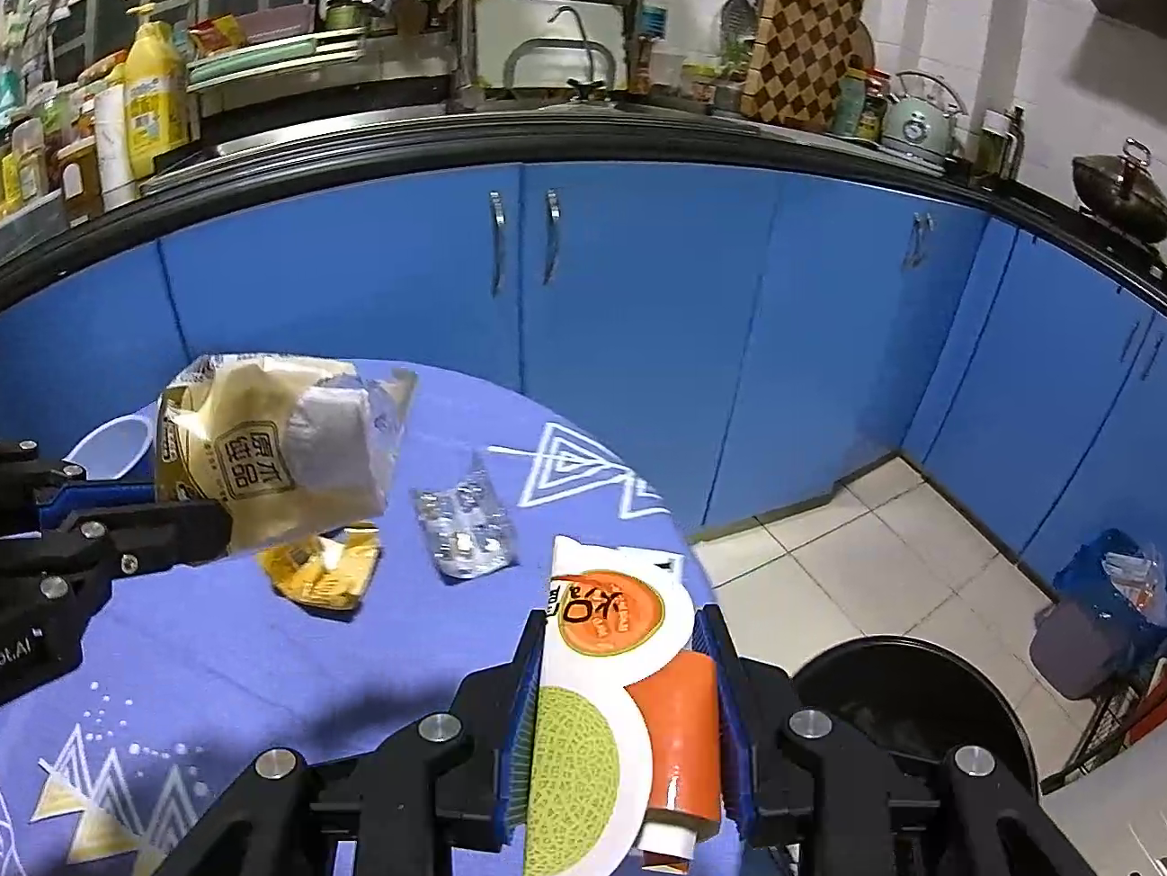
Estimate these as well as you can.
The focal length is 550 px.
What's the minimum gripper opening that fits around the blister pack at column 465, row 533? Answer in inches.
Approximately 2.0 in
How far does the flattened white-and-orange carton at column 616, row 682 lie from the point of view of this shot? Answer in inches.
Approximately 3.7 in
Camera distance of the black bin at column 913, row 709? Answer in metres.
Approximately 0.371 m
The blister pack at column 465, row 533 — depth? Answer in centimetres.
Approximately 30.1 cm
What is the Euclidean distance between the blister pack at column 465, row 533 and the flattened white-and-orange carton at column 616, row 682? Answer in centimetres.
Approximately 22.6 cm
